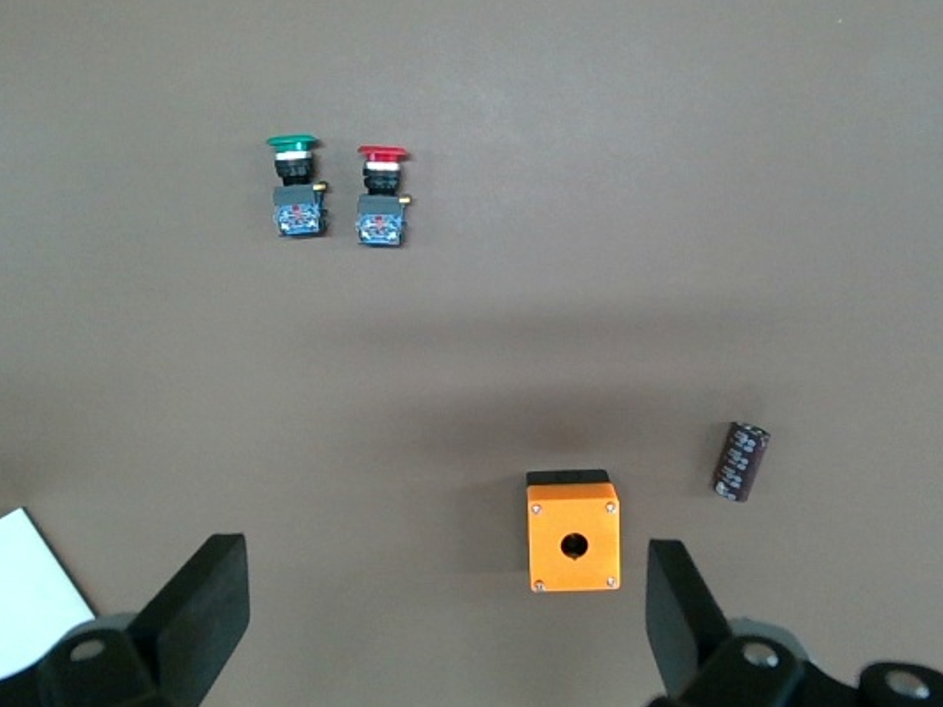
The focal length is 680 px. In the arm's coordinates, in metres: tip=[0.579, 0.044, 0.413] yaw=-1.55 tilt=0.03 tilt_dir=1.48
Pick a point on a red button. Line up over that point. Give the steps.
Red button: at (384, 199)
Where the gripper would land: (493, 323)
Error right in the image: about -0.085 m
Error up in the image: about 0.104 m
Image right, in the arm's axes = (cos(yaw), sin(yaw)) = (cos(-1.55), sin(-1.55)) = (0.021, -1.000)
Image up, in the arm's axes = (-sin(yaw), cos(yaw)) = (1.000, 0.021)
Move = error right * image right + error up * image up = -0.085 * (0.021, -1.000) + 0.104 * (1.000, 0.021) = (0.102, 0.087) m
Goal = tip + move = (0.579, 0.044) + (0.102, 0.087) = (0.681, 0.131) m
Distance to move = sqrt(0.102^2 + 0.087^2) = 0.134 m
Lined up to begin with (within 0.02 m)? 0.134 >= 0.02, so no
